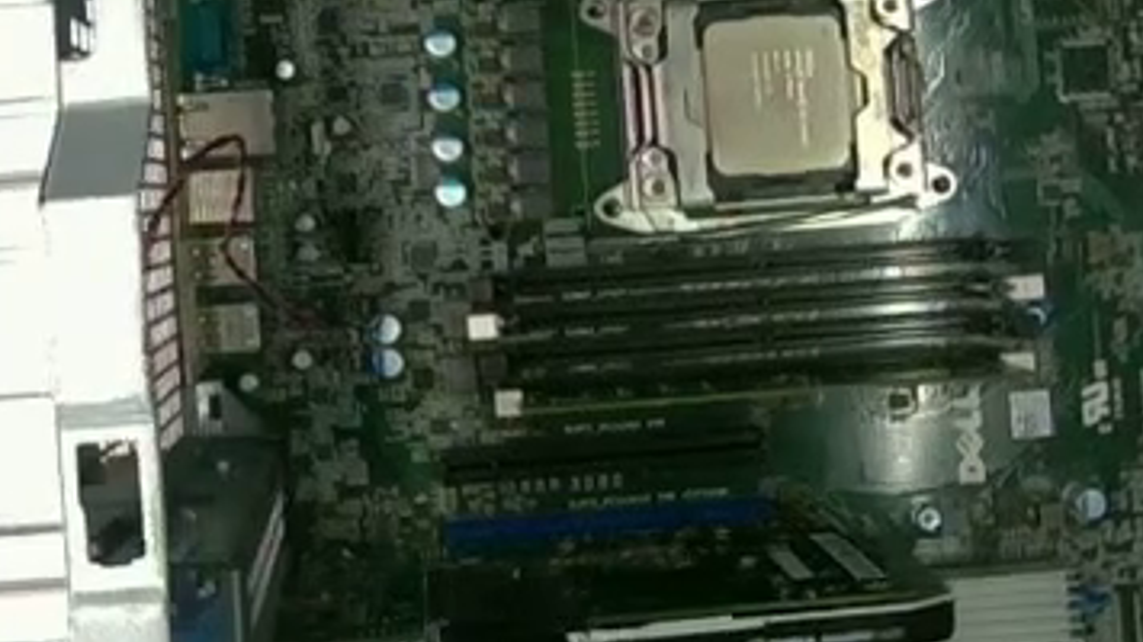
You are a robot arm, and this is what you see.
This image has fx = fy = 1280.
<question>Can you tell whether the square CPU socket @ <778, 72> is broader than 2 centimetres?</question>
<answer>Yes.</answer>
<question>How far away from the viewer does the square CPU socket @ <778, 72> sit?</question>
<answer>353 millimetres.</answer>
